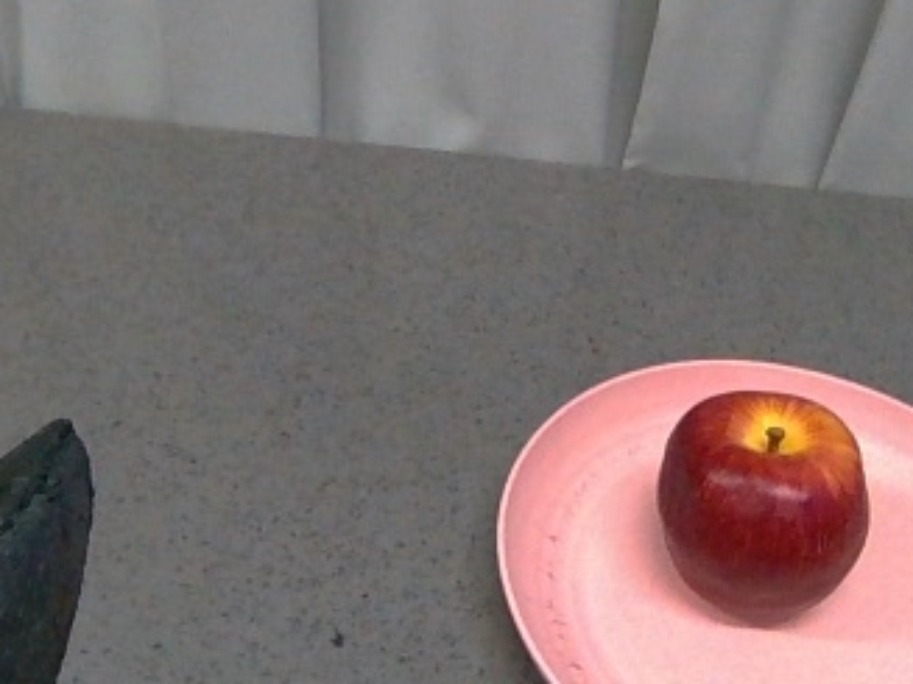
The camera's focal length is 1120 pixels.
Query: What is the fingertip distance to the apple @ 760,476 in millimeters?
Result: 315mm
